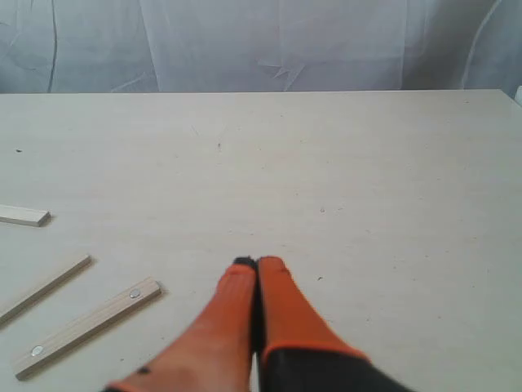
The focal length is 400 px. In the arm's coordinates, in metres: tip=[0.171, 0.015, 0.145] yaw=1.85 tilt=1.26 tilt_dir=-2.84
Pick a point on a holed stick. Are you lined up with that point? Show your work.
Holed stick: at (88, 327)
Where the gripper would land if lowered straight down: below the image
Offset right in the image ~ -0.135 m
Offset up in the image ~ 0.095 m
Image right, in the arm's axes = (cos(yaw), sin(yaw)) = (cos(1.85), sin(1.85)) = (-0.276, 0.961)
Image up, in the arm's axes = (-sin(yaw), cos(yaw)) = (-0.961, -0.276)
Move = offset right * image right + offset up * image up = -0.135 * (-0.276, 0.961) + 0.095 * (-0.961, -0.276) = (-0.054, -0.156) m
Target = tip + move = (0.171, 0.015) + (-0.054, -0.156) = (0.117, -0.141) m
Distance to move = sqrt((-0.054)**2 + (-0.156)**2) = 0.165 m
Lined up (within 0.02 m)? 0.165 >= 0.02, so no
